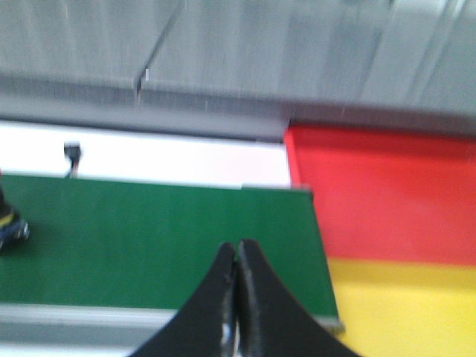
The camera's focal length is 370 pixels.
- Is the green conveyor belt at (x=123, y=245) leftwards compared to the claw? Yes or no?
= yes
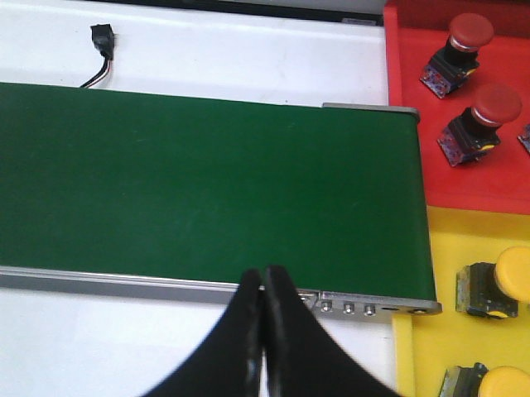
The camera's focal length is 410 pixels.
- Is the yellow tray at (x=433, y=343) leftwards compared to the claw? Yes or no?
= no
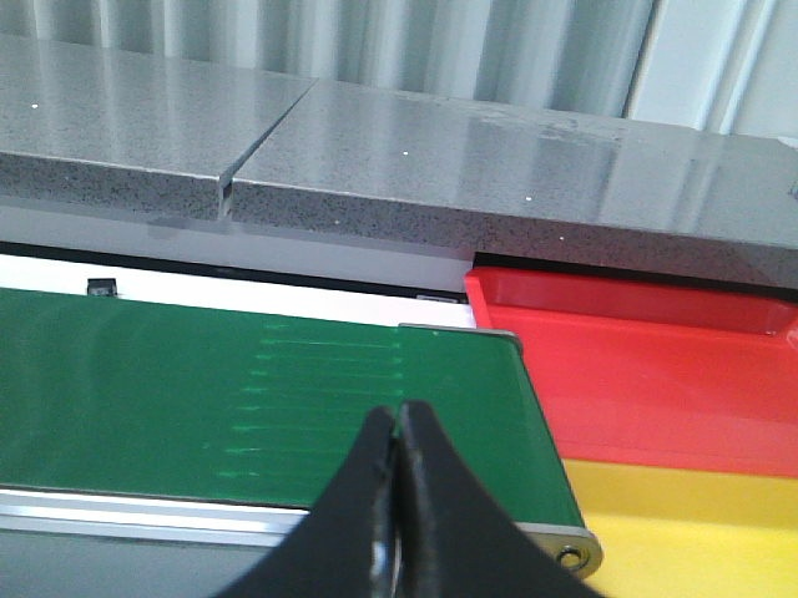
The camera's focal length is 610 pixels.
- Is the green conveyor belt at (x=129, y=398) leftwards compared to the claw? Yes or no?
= yes
